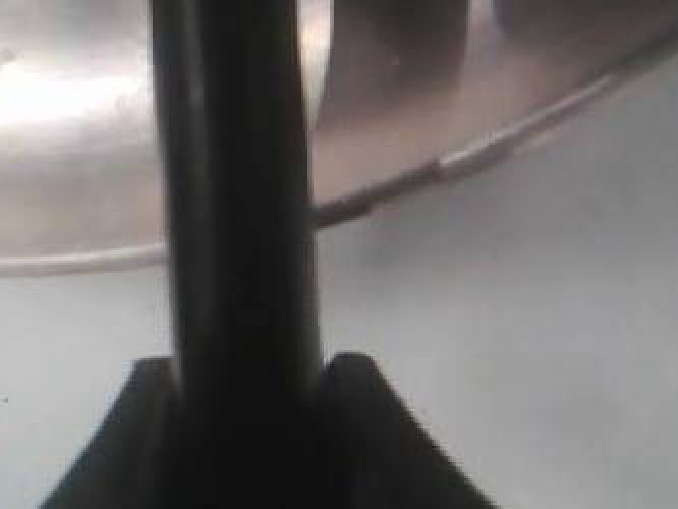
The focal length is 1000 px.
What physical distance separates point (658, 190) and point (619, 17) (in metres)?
0.025

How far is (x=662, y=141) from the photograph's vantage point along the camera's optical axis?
0.434 feet

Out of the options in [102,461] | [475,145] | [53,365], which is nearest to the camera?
[102,461]

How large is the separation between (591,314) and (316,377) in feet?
0.178

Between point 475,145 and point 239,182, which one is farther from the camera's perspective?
point 475,145

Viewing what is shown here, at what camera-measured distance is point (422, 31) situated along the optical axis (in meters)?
0.125

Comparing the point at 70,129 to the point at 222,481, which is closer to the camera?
the point at 222,481

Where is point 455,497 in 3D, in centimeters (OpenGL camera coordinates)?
(0.9, -2.0, -8.6)

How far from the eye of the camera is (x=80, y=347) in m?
0.161

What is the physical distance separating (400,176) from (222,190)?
0.042m

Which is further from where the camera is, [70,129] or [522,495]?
[522,495]

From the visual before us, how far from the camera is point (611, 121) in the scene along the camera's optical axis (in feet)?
0.431

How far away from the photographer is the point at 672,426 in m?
0.156

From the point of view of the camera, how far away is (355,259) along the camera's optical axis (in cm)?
14.6

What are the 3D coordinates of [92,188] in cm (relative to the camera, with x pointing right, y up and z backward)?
(-3.5, 0.9, -13.9)

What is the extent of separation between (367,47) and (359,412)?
0.049 metres

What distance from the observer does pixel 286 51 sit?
0.100m

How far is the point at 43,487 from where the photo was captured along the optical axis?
179mm

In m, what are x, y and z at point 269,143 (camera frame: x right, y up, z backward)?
(-0.007, 0.011, -0.099)

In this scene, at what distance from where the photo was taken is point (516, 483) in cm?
16.5

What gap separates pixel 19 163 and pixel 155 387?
0.160ft

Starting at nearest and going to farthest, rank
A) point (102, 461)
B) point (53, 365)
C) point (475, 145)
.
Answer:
point (102, 461), point (475, 145), point (53, 365)
